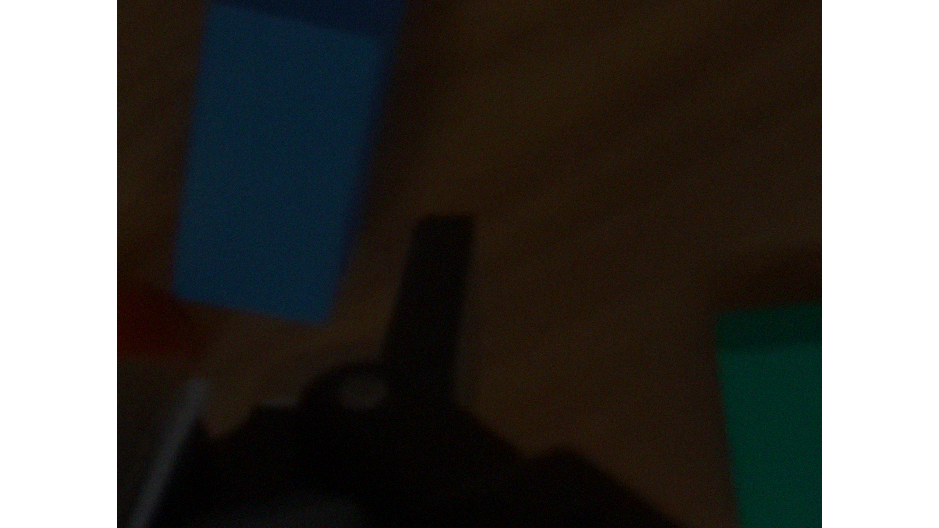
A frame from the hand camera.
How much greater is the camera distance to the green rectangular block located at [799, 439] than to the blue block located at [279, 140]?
roughly 4.2 centimetres
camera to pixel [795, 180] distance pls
roughly 25.3 centimetres
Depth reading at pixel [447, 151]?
roughly 25.9 centimetres
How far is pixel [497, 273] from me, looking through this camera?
roughly 27.3 centimetres
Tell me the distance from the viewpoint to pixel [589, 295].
roughly 27.4 centimetres
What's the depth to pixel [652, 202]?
roughly 26.0 centimetres
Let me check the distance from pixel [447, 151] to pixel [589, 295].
roughly 4.3 centimetres
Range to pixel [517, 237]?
roughly 26.8 centimetres
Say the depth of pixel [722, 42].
roughly 23.9 centimetres
